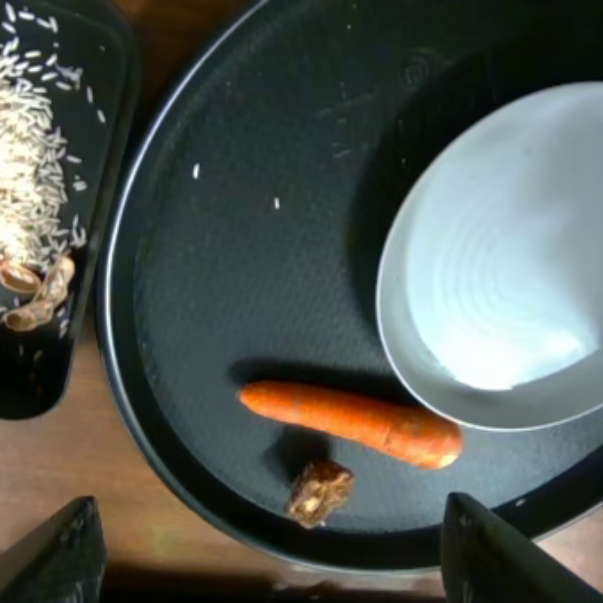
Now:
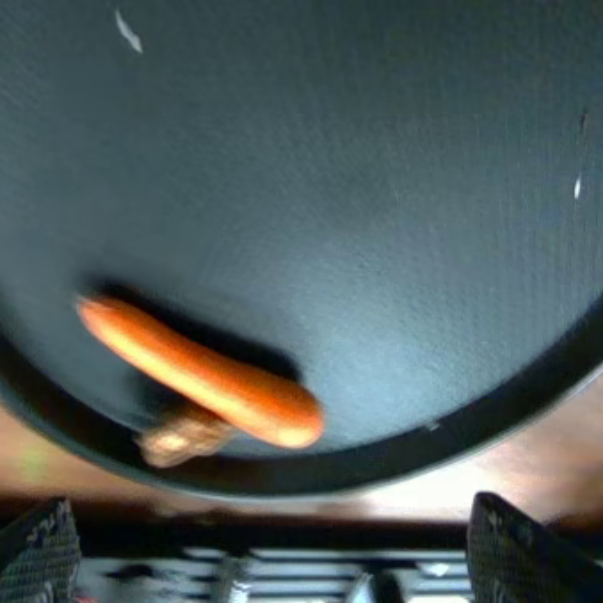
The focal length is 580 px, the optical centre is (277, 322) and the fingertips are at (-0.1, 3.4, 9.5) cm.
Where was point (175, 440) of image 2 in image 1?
[309, 501]
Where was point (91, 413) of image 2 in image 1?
[228, 492]
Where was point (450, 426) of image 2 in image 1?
[536, 501]
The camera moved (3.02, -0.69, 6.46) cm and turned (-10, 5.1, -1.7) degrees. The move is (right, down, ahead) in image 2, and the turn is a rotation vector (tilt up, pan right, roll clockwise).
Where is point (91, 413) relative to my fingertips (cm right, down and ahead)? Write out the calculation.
Same point in image 1: (228, 492)
Lens distortion: small
Without the rotation = (228, 492) rotated by (10, -5.1, 1.7) degrees = (175, 385)
Parallax in x = 175 − 91 = 84 px
Pixels from centre = 175 − 277 = -102 px
Depth = (focal length × move right − pixels from centre × move ahead) ÷ parallax = (580 × 3.02 − (-102) × 6.46) ÷ 84 = (1751.6 − (-658.92)) ÷ 84 = 2410.52 ÷ 84 = 28.7 cm
Right of the camera = (x − centre x) × depth ÷ focal length = (91 − 277) × 28.7 ÷ 580 = -9.2 cm
Down from the camera = (y − centre y) × depth ÷ focal length = (413 − 322) × 28.7 ÷ 580 = 4.5 cm
Offset = (right, down, depth) − fingertips = (-9.2, 4.5, 28.7) − (-0.1, 3.4, 9.5) = (-9.1, 1.1, 19.2) cm
Between the fingers? no
